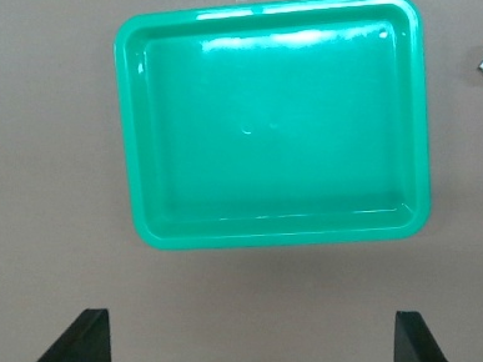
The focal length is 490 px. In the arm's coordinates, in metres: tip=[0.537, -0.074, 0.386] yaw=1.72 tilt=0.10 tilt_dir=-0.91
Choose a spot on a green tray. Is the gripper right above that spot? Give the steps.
Green tray: pixel (276, 126)
Spot straight below the gripper: (306, 146)
Gap right in the image ≈ -0.033 m
Gap up in the image ≈ 0.023 m
Image right, in the arm's axes = (cos(yaw), sin(yaw)) = (cos(1.72), sin(1.72)) = (-0.149, 0.989)
Image up, in the arm's axes = (-sin(yaw), cos(yaw)) = (-0.989, -0.149)
Move = gap right × image right + gap up × image up = -0.033 × (-0.149, 0.989) + 0.023 × (-0.989, -0.149) = (-0.018, -0.036) m
Goal = tip + move = (0.537, -0.074) + (-0.018, -0.036) = (0.519, -0.110) m
Length of the move = √((-0.018)² + (-0.036)²) = 0.040 m
Lined up (within 0.02 m)? 0.040 ≥ 0.02, so no
